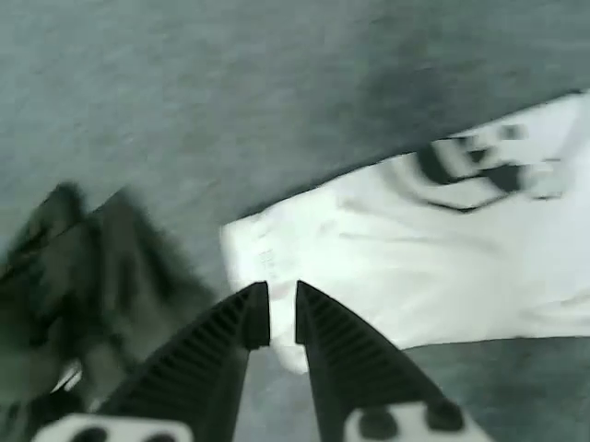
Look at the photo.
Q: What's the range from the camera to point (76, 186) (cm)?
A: Depth: 26.3cm.
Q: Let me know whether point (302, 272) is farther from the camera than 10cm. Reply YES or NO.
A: YES
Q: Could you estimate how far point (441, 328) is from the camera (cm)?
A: Estimated at 26.1cm.
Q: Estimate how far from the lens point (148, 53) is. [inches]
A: It's roughly 10.2in from the lens.
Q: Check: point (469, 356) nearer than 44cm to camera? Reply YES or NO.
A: YES
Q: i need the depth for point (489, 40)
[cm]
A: Maybe 23.9cm.
